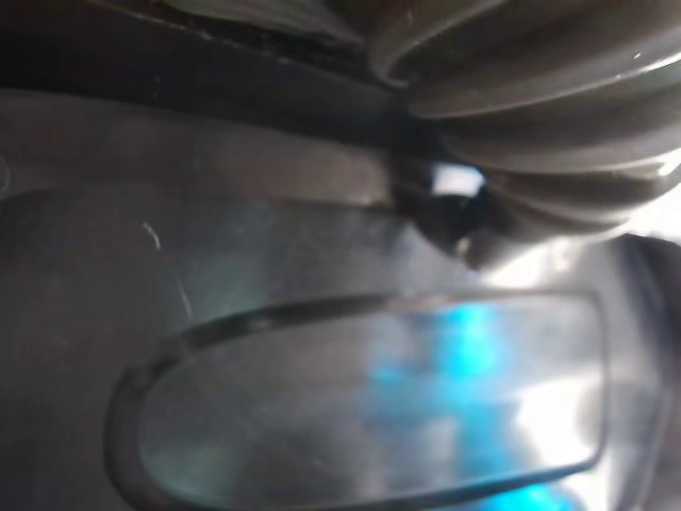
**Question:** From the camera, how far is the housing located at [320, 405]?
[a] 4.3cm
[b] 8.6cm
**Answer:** b

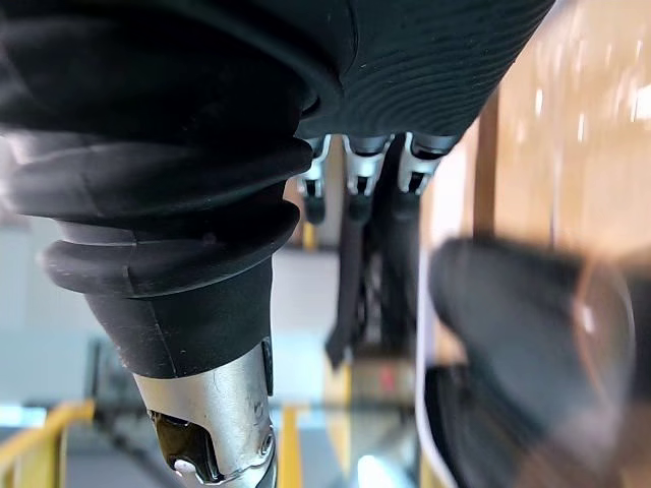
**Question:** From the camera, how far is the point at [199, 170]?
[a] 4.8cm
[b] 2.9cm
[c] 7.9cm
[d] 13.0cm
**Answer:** a

